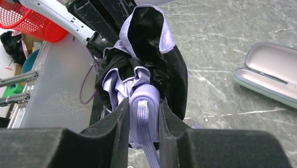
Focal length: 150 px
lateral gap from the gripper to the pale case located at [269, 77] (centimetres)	30.7 right
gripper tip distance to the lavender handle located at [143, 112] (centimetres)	2.7
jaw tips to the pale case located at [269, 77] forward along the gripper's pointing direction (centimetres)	17.8
